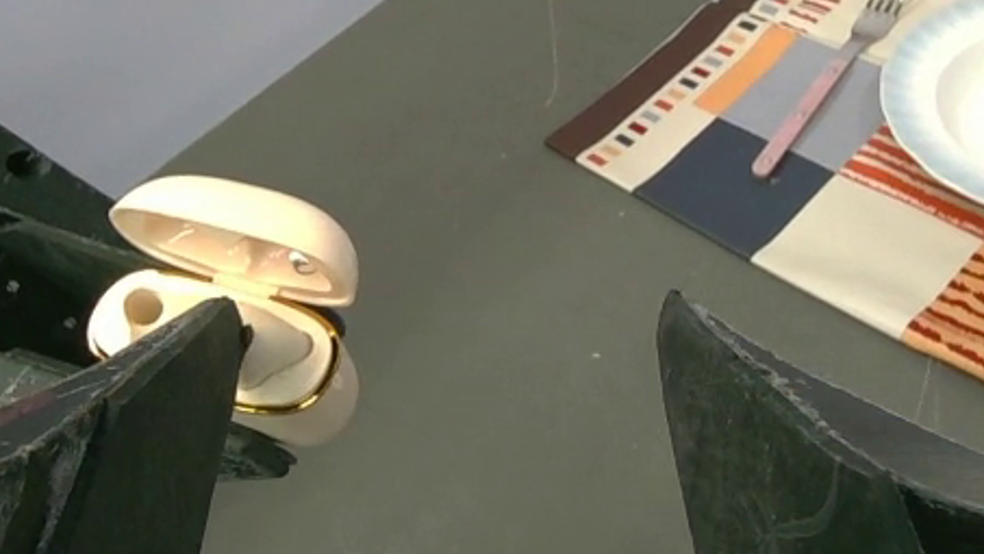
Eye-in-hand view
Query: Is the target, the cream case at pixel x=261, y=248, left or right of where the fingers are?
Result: Left
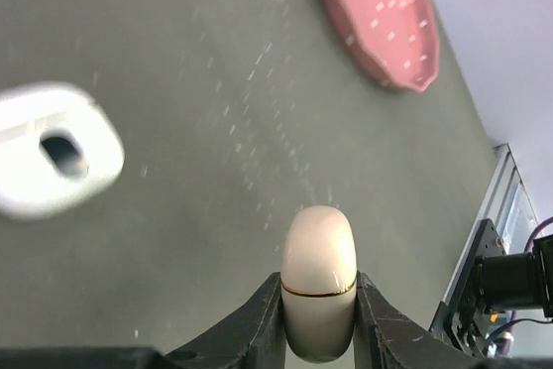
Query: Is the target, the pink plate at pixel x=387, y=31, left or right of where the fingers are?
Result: Right
